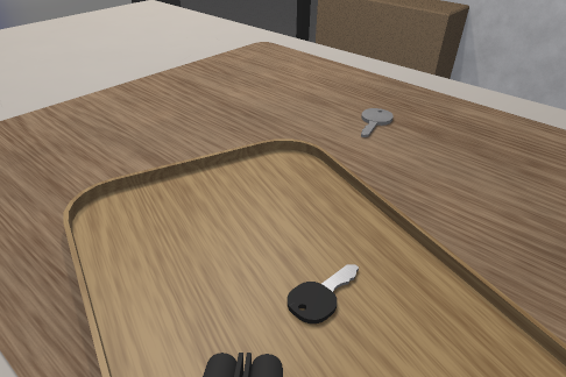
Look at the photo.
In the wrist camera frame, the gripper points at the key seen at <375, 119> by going up.
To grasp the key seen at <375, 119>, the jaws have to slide right.
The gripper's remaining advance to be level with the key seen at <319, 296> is 0.066 metres.
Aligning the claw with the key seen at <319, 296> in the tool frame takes 0.032 metres to the right and 0.005 metres up.
